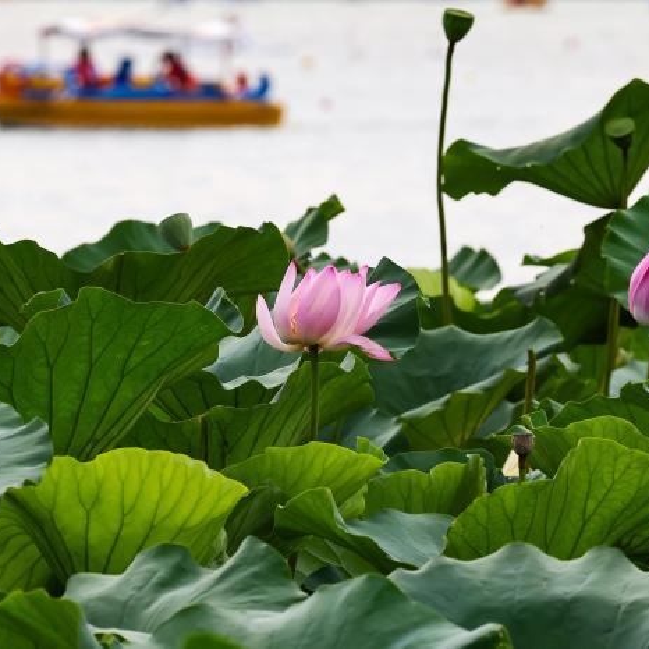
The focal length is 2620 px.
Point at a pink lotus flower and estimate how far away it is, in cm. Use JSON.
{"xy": [326, 311], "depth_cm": 390.5}
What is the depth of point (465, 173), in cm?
519.8
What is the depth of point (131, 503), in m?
3.636
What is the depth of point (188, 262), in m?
4.552
